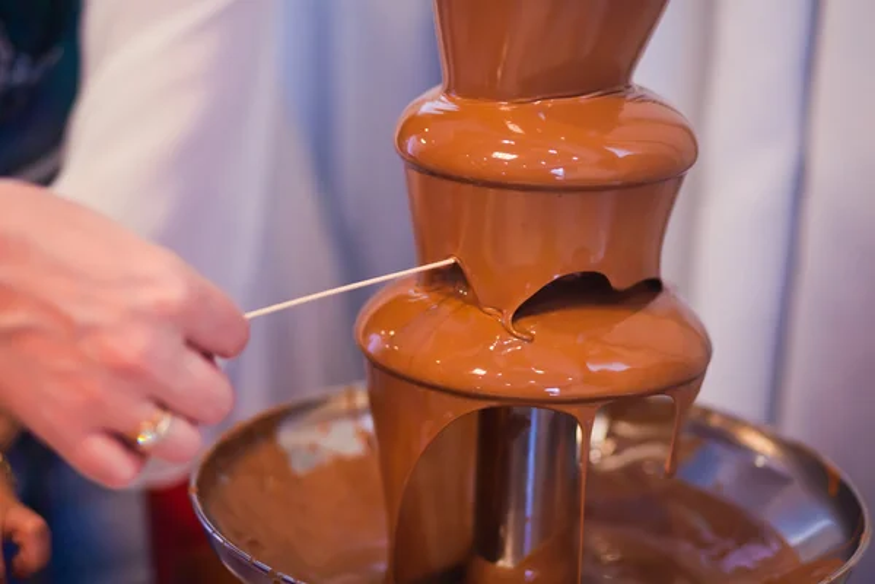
(1) Let me check the distance from the wooden skewer at (346, 288) to the point at (862, 184). Reply in plain English.
Solution: A straight line from the wooden skewer at (346, 288) to the point at (862, 184) would be 363 mm long.
(2) Say how far the point at (500, 196) is from the point at (642, 152). Reply in plain English.
Solution: As the crow flies, the point at (500, 196) to the point at (642, 152) is 67 mm.
(3) What is the depth value of the wooden skewer at (346, 288)? Reply in plain English.
Solution: The camera is separated from the wooden skewer at (346, 288) by 717 mm.
(4) Which is the more distant of the point at (862, 184) and the point at (642, 152)? Reply in plain English.
Solution: Looking at the point at (862, 184) and the point at (642, 152), the one further back is the point at (862, 184).
(5) What's the camera's distance to the point at (579, 132)? Reply in plain English.
Solution: The camera sees the point at (579, 132) at a depth of 674 mm.
